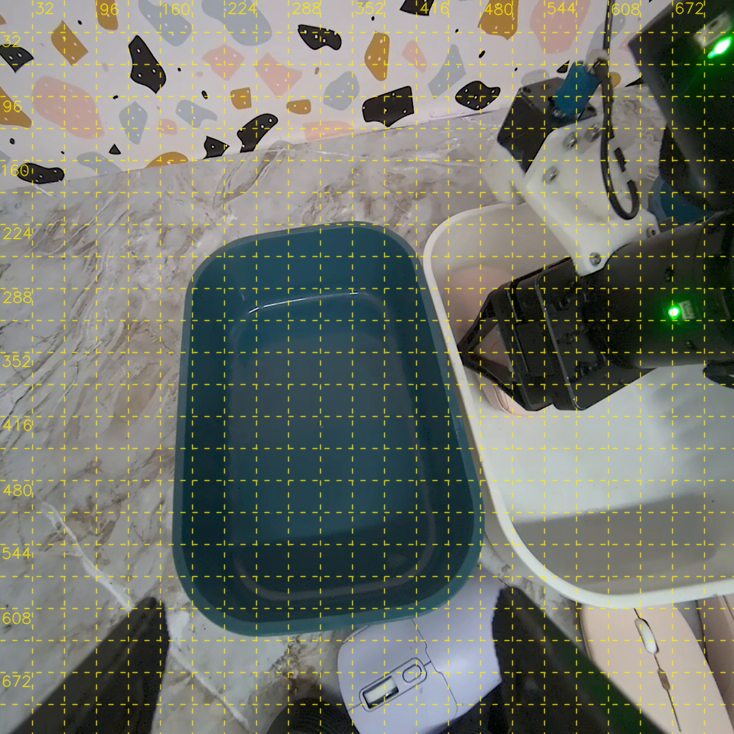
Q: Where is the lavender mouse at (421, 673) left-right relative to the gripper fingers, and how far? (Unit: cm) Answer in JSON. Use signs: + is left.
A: {"left_cm": -5.0}
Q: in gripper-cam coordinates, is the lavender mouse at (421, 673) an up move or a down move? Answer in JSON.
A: {"result": "down"}
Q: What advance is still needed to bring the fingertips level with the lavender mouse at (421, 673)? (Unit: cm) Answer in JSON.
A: {"result_cm": 6.1}
